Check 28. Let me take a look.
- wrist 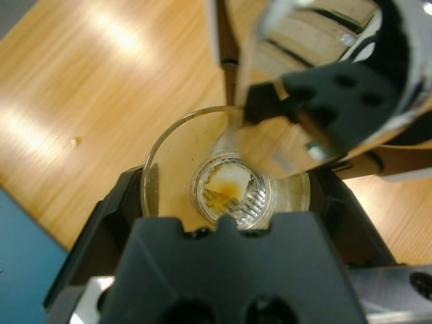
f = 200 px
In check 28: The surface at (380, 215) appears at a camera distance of 0.19 m.
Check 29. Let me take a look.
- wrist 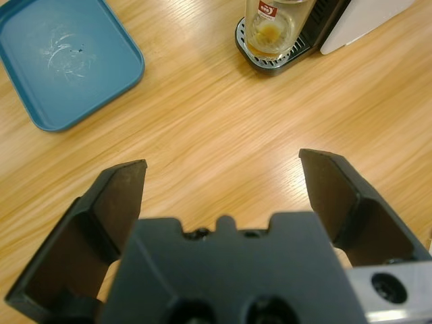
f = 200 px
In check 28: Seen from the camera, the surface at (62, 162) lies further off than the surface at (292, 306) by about 0.17 m.
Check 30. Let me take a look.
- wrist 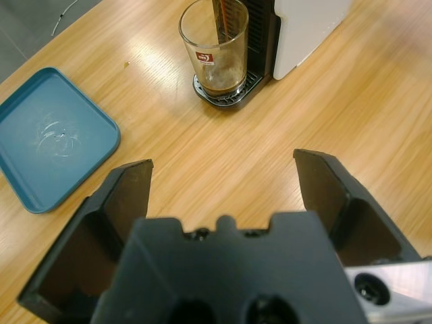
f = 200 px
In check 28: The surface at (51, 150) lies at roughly 0.22 m from the camera.
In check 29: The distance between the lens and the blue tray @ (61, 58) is 0.28 m.
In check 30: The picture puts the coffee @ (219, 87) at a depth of 0.25 m.
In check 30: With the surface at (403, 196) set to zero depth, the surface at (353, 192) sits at -0.16 m.
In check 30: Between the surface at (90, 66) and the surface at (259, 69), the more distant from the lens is the surface at (90, 66).
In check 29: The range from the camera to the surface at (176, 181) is 0.26 m.
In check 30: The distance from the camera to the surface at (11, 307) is 0.24 m.
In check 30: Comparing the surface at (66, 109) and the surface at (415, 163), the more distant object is the surface at (66, 109).
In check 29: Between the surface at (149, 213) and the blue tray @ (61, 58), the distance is 0.25 m.
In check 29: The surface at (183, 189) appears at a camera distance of 0.26 m.
